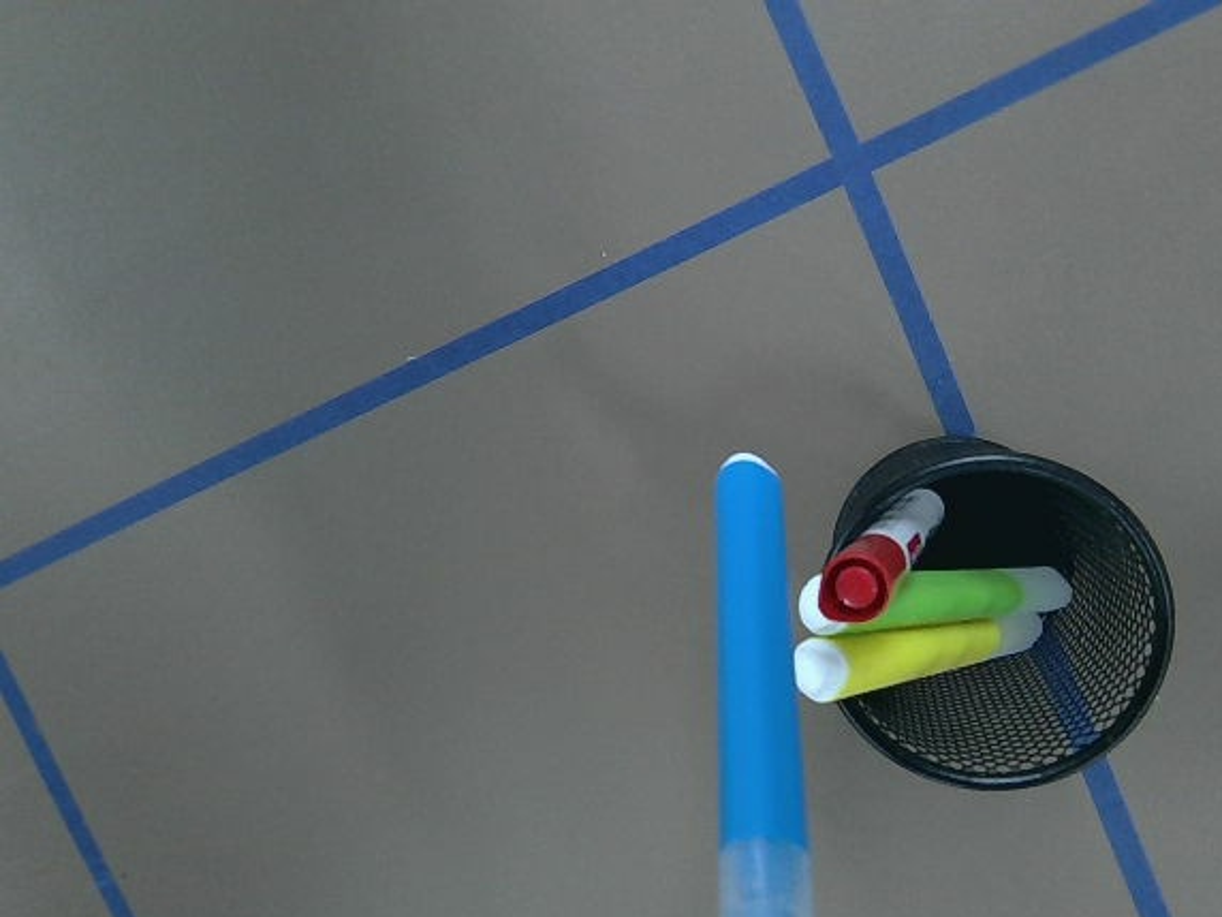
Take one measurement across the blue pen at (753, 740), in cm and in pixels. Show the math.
Real span: about 1.4 cm
Endpoints: (721, 743), (800, 738)
Span in pixels = sqrt((800 - 721)^2 + (743 - 738)^2) = 79 px
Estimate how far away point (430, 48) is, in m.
0.350
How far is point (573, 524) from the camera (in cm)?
36.9
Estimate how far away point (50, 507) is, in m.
0.401
